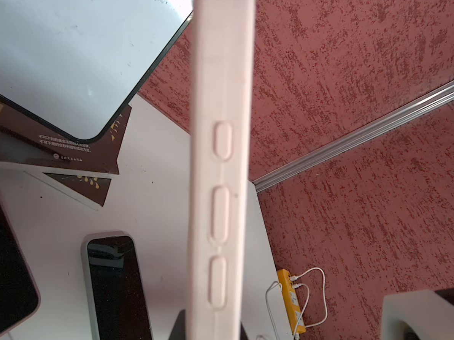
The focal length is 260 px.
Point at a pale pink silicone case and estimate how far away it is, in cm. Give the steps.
Pixel: (224, 15)
Edge pixels: (191, 182), (247, 184)
Span in the image = √((247 − 191)² + (184 − 182)²) = 56 px
Real span ≈ 1.1 cm
Depth = focal length × real span ÷ span in the image = 260 × 1.1 ÷ 56 = 5.1 cm
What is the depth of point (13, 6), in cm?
21.6
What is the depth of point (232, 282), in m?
0.054
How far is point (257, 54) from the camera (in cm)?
53.9
